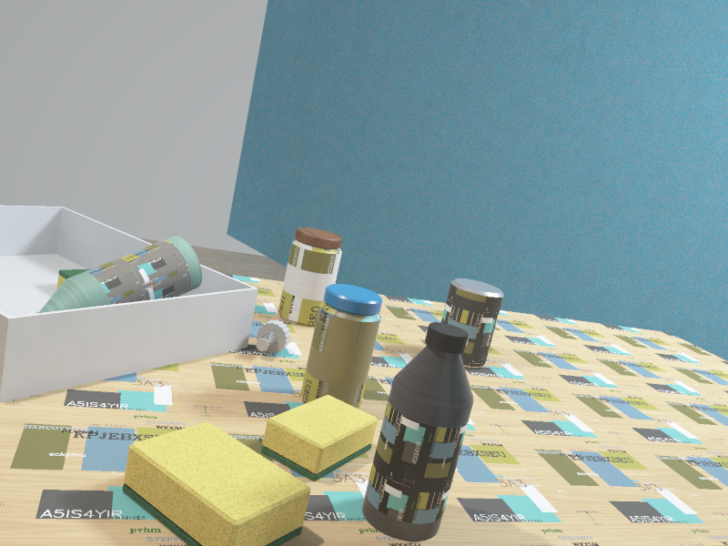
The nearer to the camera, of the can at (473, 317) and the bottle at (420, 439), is the bottle.
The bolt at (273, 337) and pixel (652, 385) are 0.607 meters apart.
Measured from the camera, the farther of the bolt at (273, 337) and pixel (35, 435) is the bolt at (273, 337).
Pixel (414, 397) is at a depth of 0.478 meters.
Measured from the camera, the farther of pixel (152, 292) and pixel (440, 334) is pixel (152, 292).
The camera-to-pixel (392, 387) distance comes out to 0.500 meters.
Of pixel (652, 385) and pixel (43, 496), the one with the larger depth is pixel (652, 385).
